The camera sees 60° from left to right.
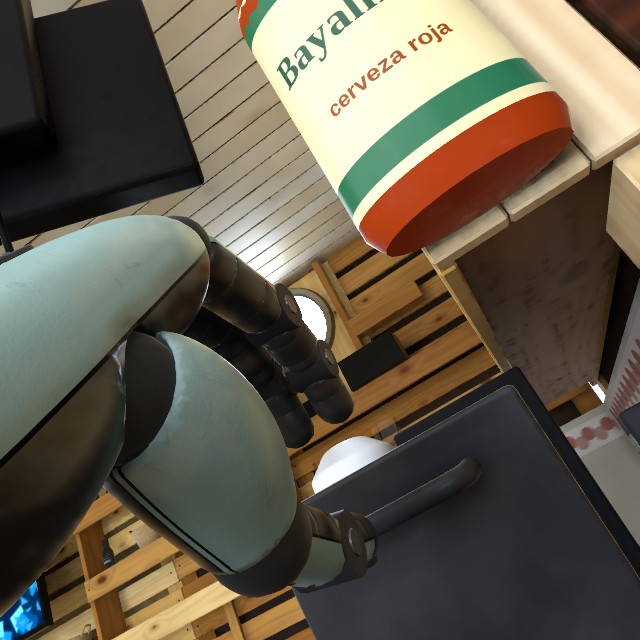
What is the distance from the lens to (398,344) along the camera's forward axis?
2078 mm

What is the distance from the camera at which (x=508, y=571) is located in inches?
7.97

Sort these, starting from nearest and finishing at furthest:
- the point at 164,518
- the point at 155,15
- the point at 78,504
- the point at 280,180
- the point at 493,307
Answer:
the point at 78,504, the point at 164,518, the point at 493,307, the point at 155,15, the point at 280,180

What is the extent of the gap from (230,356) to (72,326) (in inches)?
4.41

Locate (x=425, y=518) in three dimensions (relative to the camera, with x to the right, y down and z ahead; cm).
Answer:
(4.1, 7.6, 21.4)

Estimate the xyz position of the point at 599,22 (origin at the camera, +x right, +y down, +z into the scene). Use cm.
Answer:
(24.8, -26.4, 49.3)

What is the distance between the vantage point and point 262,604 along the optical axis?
2.236m

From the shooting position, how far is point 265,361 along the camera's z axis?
0.631 ft

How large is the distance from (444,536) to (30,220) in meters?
0.596

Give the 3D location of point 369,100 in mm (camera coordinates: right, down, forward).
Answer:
(42, -187, 474)

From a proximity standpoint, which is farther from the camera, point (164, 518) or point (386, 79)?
point (386, 79)

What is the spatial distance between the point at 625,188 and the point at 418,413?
70.08 inches

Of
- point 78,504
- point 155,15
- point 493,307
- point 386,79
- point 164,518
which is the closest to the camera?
point 78,504

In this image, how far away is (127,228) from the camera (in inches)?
4.35

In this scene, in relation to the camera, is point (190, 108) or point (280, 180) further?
point (280, 180)

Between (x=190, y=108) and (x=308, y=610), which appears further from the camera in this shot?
(x=190, y=108)

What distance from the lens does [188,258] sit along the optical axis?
4.59 inches

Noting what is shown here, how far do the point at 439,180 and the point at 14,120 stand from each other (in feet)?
1.600

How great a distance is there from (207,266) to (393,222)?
34.0 centimetres

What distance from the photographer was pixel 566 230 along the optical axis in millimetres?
684

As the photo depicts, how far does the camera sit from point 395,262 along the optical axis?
2.360 meters

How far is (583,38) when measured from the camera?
49.1cm

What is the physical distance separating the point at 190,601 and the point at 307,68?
7.028 feet
